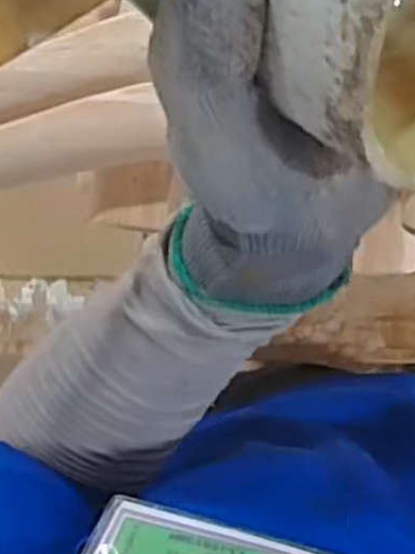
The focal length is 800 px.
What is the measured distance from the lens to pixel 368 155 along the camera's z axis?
0.546ft

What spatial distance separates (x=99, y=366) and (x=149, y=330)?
3.6 cm

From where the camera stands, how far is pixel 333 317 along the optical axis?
22.54 inches

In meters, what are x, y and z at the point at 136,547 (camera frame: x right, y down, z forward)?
(-0.024, 0.091, 0.260)

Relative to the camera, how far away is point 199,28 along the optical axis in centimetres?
15.7

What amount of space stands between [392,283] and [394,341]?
4.2 centimetres

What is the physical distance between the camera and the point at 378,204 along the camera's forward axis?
0.783ft

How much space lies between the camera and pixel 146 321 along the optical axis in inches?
11.00

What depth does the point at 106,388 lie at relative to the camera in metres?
0.306

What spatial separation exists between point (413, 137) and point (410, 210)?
0.620ft

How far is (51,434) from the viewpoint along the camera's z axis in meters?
0.324

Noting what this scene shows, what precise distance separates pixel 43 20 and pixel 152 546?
165mm

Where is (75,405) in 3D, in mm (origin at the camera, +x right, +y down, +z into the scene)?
(-53, 52, 315)

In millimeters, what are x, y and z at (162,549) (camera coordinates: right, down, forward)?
(-15, 91, 260)

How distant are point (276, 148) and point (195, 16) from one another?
0.142 feet

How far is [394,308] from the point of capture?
0.569m

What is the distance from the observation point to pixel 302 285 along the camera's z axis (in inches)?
9.85

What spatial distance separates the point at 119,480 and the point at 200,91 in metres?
0.210
